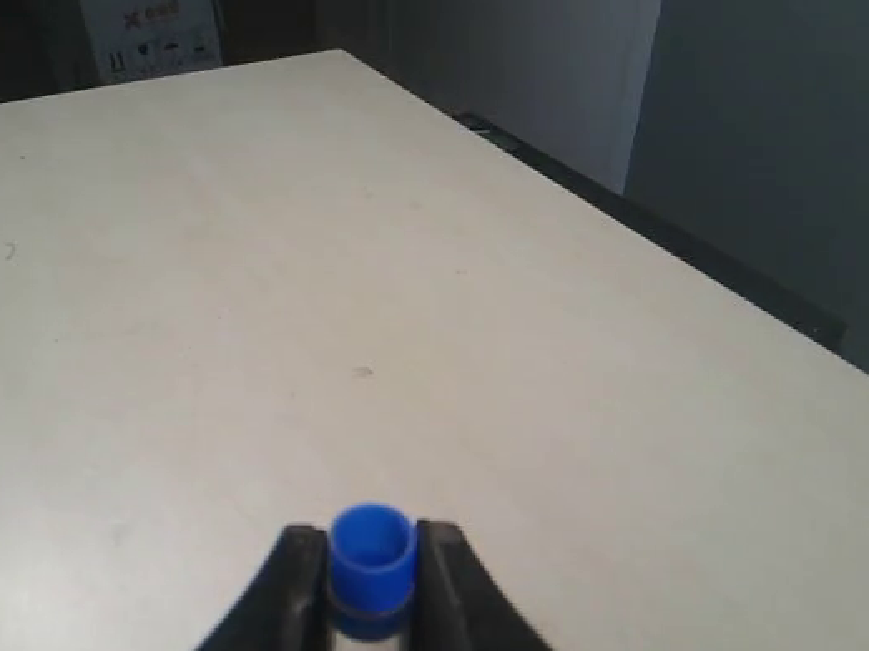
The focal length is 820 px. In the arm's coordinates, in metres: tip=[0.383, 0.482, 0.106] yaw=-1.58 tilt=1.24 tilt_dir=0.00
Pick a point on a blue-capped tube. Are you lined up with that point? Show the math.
Blue-capped tube: pixel (373, 572)
Where the gripper would land if lowered vertically: (371, 582)
Gap right in the picture ~ 0.000 m
Gap up in the picture ~ -0.007 m
Picture right, in the arm's axes = (cos(yaw), sin(yaw)) = (cos(-1.58), sin(-1.58)) = (-0.009, -1.000)
Picture up, in the arm's axes = (-sin(yaw), cos(yaw)) = (1.000, -0.009)
Move = gap right * picture right + gap up * picture up = 0.000 * (-0.009, -1.000) + (-0.007) * (1.000, -0.009) = (-0.007, 0.000) m
New position = tip + move = (0.383, 0.482) + (-0.007, 0.000) = (0.376, 0.482) m
Length of the move = sqrt((-0.007)**2 + 0.000**2) = 0.007 m
Lined up (within 0.02 m)? 0.007 < 0.02, so yes
